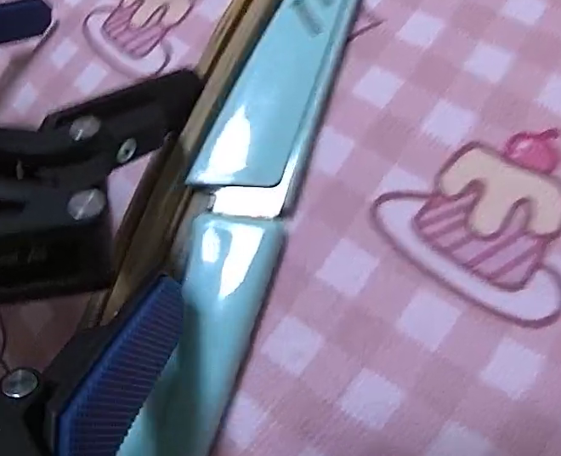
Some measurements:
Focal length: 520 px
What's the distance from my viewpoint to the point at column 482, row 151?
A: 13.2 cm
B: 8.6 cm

A: 13.2 cm

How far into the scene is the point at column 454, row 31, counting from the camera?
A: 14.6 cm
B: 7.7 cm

A: 14.6 cm

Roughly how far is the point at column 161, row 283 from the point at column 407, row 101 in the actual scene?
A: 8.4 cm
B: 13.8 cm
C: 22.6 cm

A: 8.4 cm

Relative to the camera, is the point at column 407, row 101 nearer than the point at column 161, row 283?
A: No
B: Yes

A: No

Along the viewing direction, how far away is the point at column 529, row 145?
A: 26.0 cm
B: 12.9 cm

B: 12.9 cm

